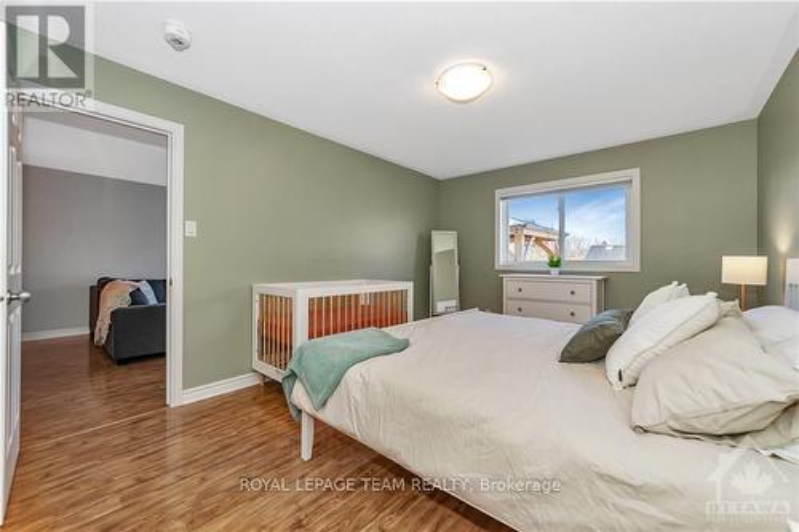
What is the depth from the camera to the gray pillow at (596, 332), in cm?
154.1
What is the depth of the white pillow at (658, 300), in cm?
174.3
